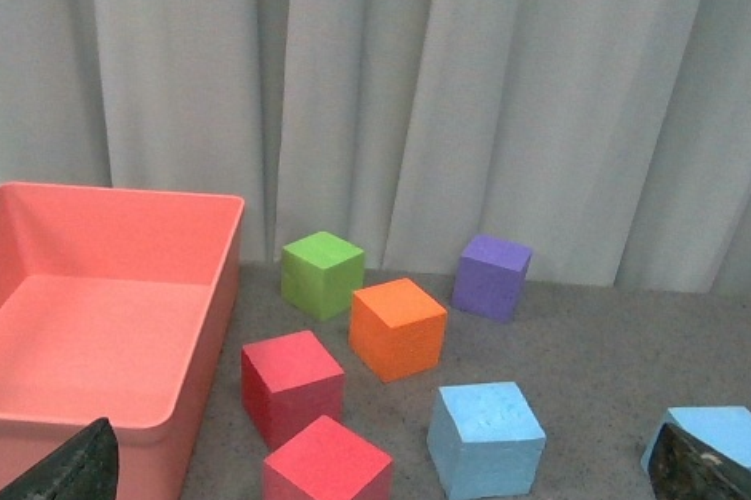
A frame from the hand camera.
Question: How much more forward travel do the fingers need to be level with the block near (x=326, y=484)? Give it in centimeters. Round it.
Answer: 21 centimeters more.

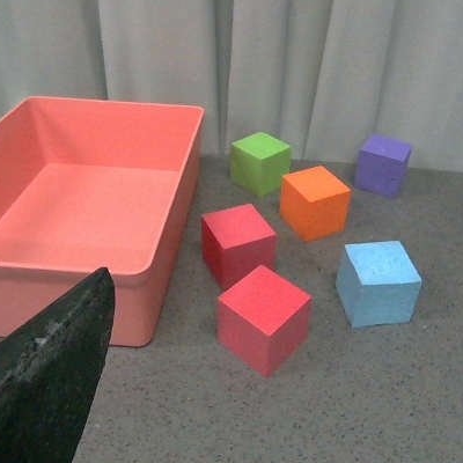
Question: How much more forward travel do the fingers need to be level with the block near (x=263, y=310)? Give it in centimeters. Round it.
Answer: 21 centimeters more.

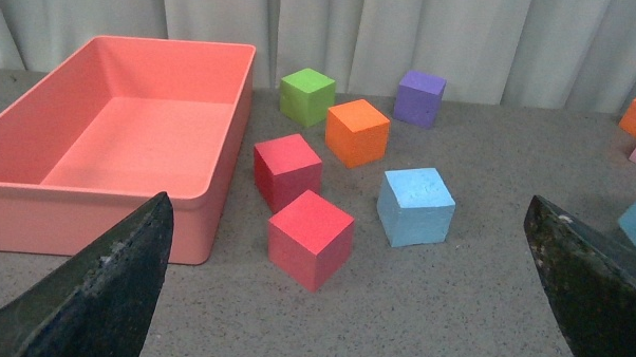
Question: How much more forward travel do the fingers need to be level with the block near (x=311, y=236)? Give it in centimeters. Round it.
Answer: 21 centimeters more.

